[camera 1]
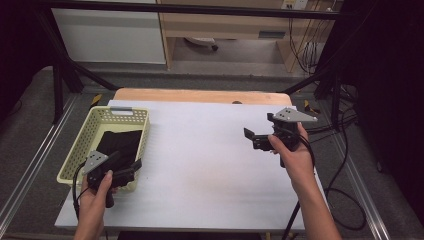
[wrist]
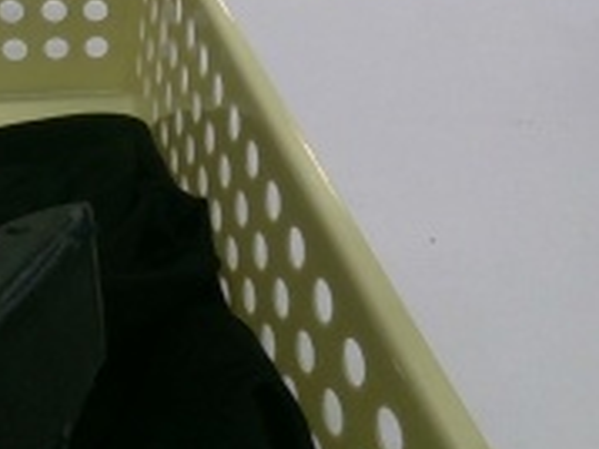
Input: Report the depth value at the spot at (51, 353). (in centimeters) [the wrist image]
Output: 8.2
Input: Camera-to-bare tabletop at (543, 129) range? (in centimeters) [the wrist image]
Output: 33.5
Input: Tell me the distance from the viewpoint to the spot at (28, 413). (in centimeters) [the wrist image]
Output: 7.7
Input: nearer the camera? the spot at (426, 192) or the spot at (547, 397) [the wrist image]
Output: spot at (547, 397)
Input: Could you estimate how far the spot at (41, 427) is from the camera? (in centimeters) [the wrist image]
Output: 8.0
